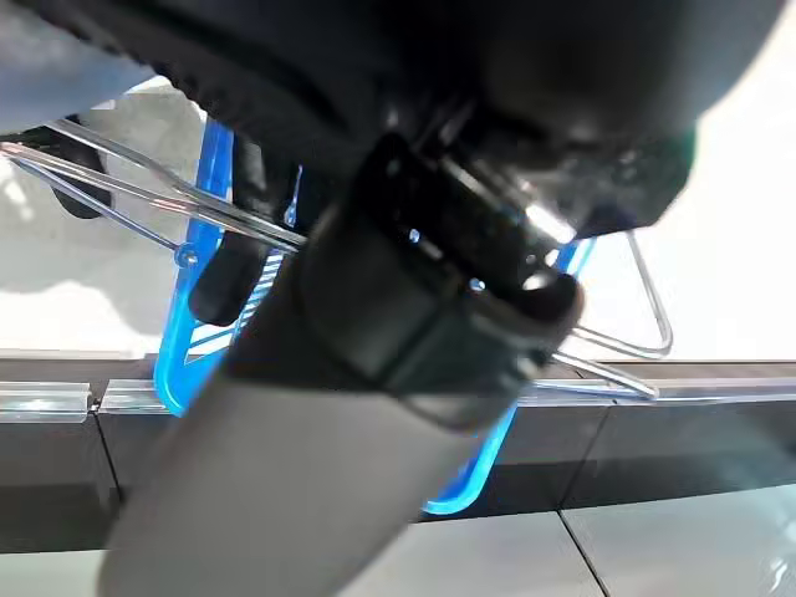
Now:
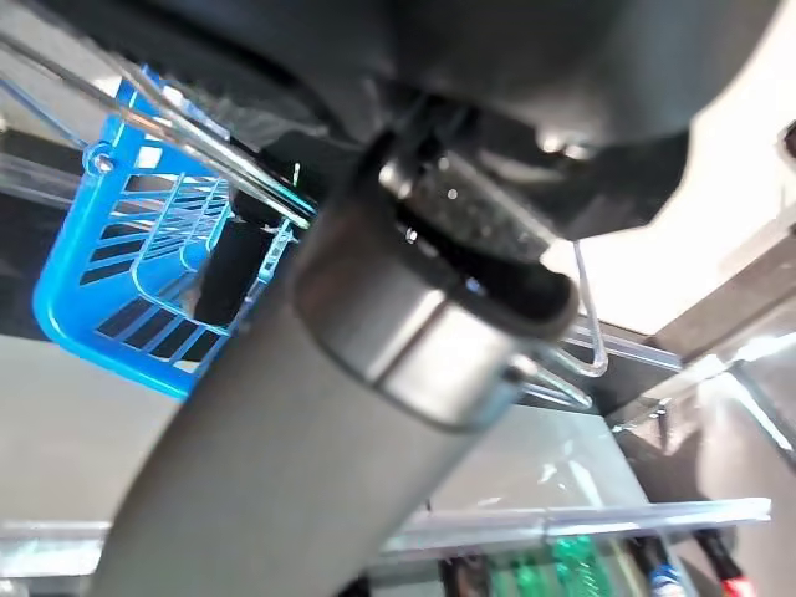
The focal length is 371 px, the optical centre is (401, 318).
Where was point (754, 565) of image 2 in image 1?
out of view
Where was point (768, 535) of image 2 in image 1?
out of view
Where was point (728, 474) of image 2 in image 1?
out of view
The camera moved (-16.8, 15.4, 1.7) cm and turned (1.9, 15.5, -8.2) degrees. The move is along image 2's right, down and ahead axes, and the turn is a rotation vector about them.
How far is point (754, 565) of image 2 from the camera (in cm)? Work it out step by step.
Same point in image 1: out of view, so can't triangulate
Depth by eye ≈ 102.0 cm
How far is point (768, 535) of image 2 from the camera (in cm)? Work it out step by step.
Same point in image 1: out of view, so can't triangulate
Depth by eye ≈ 101.1 cm
